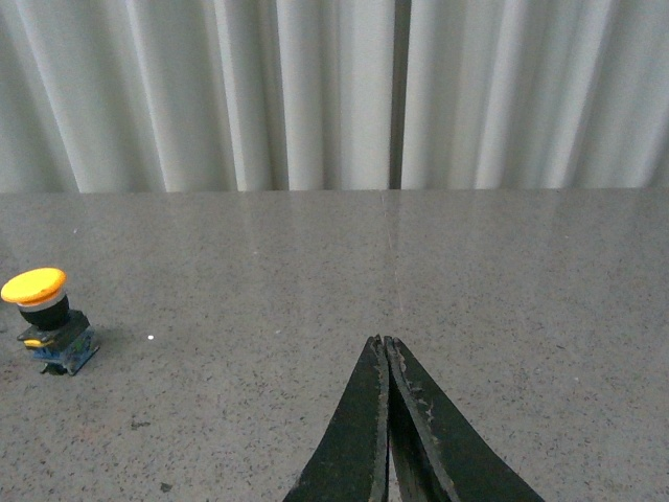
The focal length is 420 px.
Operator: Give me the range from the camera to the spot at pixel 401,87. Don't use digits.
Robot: Twenty-four inches
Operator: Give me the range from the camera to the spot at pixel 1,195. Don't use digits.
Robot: Twenty-six inches
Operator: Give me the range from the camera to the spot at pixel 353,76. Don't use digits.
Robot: Twenty-four inches
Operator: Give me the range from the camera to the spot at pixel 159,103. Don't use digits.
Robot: Twenty-four inches
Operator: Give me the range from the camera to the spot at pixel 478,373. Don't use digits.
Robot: Thirteen inches
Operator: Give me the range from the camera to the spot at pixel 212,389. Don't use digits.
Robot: Twelve inches
